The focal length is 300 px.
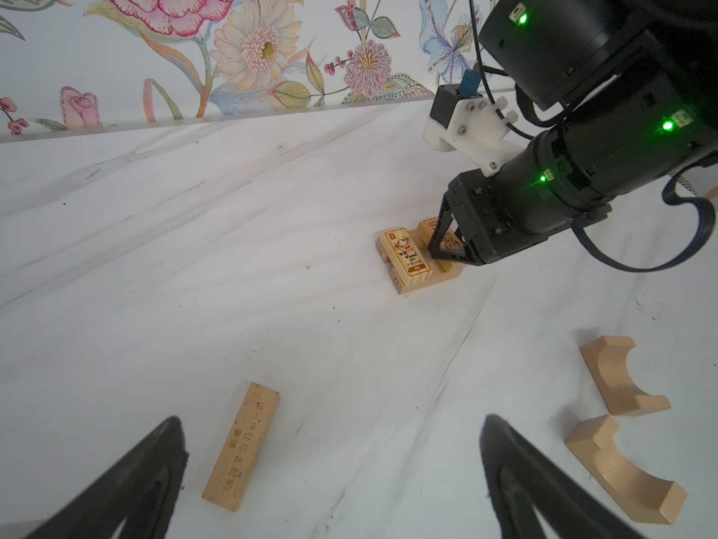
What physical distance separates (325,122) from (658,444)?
51.5cm

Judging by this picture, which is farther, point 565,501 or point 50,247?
point 50,247

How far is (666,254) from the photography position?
426 mm

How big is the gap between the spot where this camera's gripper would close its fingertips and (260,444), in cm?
16.4

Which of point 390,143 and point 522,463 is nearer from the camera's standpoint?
point 522,463

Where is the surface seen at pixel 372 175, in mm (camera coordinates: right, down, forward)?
(17, -124, 426)

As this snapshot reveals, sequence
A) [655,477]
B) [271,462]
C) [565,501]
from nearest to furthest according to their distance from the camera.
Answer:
[565,501] < [271,462] < [655,477]

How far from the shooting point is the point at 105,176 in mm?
349

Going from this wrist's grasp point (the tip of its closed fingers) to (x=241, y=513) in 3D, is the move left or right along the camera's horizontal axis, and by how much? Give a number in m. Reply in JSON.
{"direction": "left", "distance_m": 0.073}

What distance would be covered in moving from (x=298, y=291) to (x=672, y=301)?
0.430 m

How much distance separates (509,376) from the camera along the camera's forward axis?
298mm

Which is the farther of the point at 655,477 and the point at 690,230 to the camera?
the point at 690,230

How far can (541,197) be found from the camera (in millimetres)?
210

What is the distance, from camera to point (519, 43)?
0.168 metres

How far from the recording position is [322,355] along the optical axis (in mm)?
278

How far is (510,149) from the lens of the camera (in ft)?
0.810

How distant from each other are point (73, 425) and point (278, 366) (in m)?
0.157

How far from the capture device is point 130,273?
11.32 inches

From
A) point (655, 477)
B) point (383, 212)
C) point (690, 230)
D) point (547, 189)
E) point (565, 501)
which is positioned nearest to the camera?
point (565, 501)

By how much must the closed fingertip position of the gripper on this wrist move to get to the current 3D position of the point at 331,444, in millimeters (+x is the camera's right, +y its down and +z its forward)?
(-13, 80, 146)

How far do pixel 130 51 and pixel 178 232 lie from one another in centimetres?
26.7

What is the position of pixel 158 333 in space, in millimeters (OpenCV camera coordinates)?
(-183, 54, 262)

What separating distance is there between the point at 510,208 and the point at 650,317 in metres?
0.266

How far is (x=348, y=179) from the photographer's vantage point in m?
0.413

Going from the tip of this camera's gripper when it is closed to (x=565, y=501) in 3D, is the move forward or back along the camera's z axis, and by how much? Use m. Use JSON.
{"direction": "back", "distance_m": 0.028}

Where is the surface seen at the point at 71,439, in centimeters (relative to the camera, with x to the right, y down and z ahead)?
(-21.5, 11.8, 21.1)

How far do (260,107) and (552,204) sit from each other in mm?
469
